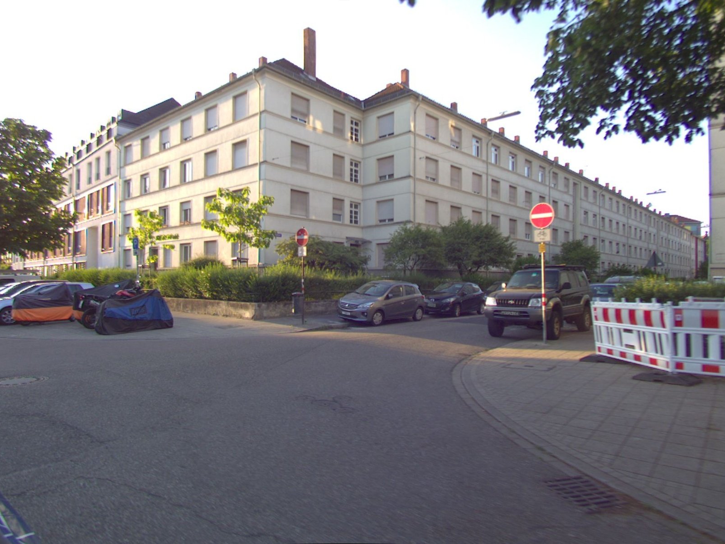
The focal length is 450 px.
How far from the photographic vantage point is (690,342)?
650 centimetres

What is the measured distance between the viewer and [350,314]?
15861 millimetres

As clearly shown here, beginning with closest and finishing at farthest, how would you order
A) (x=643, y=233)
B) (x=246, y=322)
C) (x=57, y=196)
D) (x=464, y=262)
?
1. (x=246, y=322)
2. (x=57, y=196)
3. (x=464, y=262)
4. (x=643, y=233)

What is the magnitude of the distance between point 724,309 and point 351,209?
28.0 m

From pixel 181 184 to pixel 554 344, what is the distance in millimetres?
30367

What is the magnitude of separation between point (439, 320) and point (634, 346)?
891 cm

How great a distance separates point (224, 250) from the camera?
29523mm

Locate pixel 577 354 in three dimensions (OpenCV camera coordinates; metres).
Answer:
(4.26, 1.58, 9.11)

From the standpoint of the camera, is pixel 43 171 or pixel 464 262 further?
pixel 464 262

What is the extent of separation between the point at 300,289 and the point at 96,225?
122ft

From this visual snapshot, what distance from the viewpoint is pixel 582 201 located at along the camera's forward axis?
186ft

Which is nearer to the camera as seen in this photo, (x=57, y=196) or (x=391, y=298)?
(x=391, y=298)

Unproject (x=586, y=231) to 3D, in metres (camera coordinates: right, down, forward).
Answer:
(27.96, -4.89, 57.51)

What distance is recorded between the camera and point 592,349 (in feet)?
30.8

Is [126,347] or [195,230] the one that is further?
[195,230]

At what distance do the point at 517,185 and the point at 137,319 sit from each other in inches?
1495

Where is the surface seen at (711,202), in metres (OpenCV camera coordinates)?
(15.68, -3.03, 20.88)

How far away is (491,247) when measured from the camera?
94.1 feet

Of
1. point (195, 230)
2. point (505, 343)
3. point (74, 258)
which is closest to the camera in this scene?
point (505, 343)

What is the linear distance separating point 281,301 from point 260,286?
1.11m

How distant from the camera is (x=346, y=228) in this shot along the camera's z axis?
32.5 m

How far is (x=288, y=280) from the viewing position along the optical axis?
1687 cm

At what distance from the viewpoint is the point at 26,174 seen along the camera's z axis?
2128cm
